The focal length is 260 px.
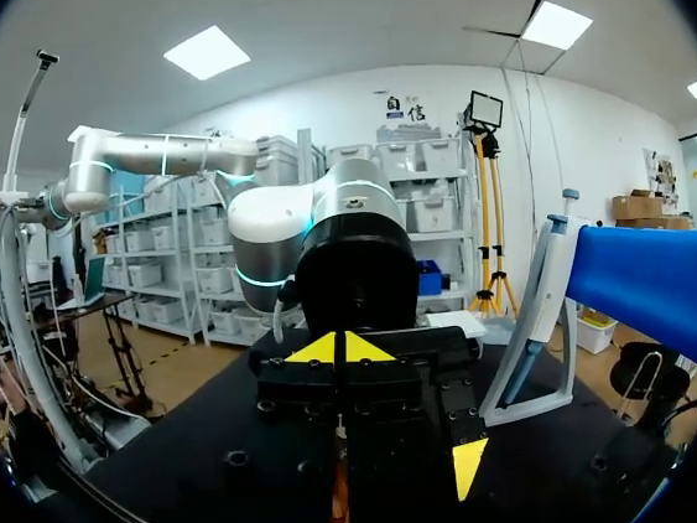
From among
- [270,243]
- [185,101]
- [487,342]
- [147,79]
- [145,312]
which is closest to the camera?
[270,243]

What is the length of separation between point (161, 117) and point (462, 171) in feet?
11.22

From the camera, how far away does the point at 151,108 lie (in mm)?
1999

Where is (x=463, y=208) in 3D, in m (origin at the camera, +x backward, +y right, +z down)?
(-1.944, 0.936, -0.413)

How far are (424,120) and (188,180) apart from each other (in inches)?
89.94

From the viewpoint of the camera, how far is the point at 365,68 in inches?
82.31

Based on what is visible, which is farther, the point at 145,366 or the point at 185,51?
the point at 145,366

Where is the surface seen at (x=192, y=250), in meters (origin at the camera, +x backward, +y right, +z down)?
(-2.053, -1.400, -0.073)

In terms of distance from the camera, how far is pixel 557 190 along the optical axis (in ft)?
6.37

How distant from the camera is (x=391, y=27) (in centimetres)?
145.8

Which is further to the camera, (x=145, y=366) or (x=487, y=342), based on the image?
(x=145, y=366)

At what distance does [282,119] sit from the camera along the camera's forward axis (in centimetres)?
231.1

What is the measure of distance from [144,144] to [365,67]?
2.45 meters

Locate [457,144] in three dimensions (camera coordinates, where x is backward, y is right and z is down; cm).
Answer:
(-160.0, 77.8, -81.2)

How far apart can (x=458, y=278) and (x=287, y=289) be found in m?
2.09

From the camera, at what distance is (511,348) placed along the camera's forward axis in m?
0.26

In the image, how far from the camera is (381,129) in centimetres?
216.5

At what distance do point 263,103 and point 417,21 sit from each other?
1.79 metres

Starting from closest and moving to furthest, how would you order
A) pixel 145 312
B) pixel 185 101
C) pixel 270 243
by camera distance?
pixel 270 243 < pixel 185 101 < pixel 145 312

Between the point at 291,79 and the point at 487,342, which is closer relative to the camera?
the point at 487,342

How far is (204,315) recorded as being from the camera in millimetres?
2239

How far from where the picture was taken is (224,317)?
7.056ft

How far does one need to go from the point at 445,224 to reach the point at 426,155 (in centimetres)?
50.1
